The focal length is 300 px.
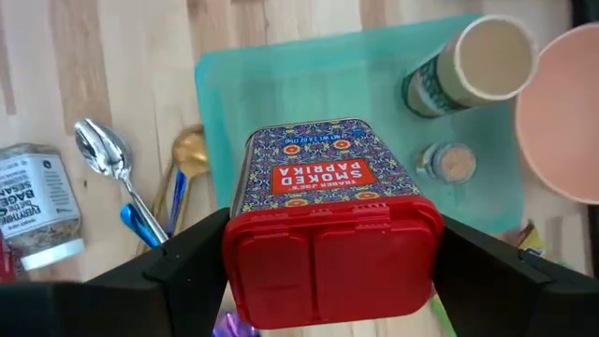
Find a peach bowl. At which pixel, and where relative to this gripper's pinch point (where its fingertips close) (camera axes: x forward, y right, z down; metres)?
[562,123], offset (0.203, 0.260, -0.068)

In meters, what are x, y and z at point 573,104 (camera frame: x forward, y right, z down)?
(0.308, 0.278, -0.067)

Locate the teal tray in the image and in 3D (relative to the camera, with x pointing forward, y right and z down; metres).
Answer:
(254, 85), at (0.312, -0.047, -0.087)

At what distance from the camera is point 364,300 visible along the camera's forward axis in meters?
0.09

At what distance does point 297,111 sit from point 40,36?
266mm

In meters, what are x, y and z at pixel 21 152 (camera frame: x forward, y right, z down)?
(0.264, -0.243, -0.016)

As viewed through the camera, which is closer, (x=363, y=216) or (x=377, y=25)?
(x=363, y=216)

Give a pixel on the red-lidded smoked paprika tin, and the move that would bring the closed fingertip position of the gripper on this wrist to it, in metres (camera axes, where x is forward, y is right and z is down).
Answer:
(328,200), offset (-0.021, -0.003, -0.010)

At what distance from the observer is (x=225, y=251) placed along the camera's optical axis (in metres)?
0.08

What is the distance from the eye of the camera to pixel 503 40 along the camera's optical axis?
0.21m

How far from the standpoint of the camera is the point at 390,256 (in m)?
0.09

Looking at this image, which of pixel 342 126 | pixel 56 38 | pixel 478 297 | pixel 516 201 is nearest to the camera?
pixel 478 297

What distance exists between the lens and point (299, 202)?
88mm

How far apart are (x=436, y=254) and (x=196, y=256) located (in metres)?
0.07

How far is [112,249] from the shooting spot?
0.31 meters

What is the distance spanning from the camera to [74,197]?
304 millimetres

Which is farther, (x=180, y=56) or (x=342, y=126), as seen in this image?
(x=180, y=56)

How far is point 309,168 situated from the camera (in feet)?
0.35

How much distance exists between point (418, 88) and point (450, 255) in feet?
0.70

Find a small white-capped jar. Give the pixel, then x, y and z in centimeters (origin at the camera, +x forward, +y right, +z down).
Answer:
[473, 64], at (21.1, 12.0, -7.4)

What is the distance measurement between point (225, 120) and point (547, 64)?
309 millimetres
